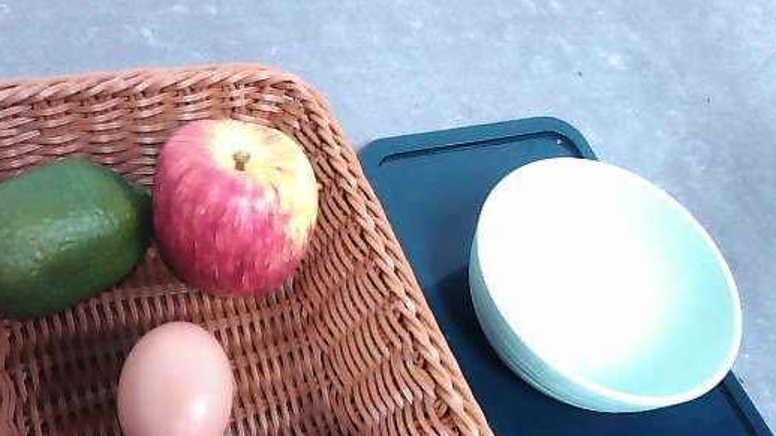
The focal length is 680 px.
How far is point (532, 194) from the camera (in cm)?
36.4
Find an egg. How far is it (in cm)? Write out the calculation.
Position in the image: (176, 385)
Endpoints: (117, 396), (232, 396)
Size in pixels = 232 - 117 = 115 px
Actual size ≈ 4.3 cm
Distance from the camera = focal length * actual size / size in pixels = 680 * 4.3 / 115 = 25.4 cm
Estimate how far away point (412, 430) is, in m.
0.283
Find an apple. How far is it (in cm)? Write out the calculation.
Position in the image: (235, 183)
Endpoints: (235, 120), (235, 294)
Size in pixels = 294 - 120 = 174 px
Actual size ≈ 7.6 cm
Distance from the camera = focal length * actual size / size in pixels = 680 * 7.6 / 174 = 29.7 cm
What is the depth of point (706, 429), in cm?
37.2
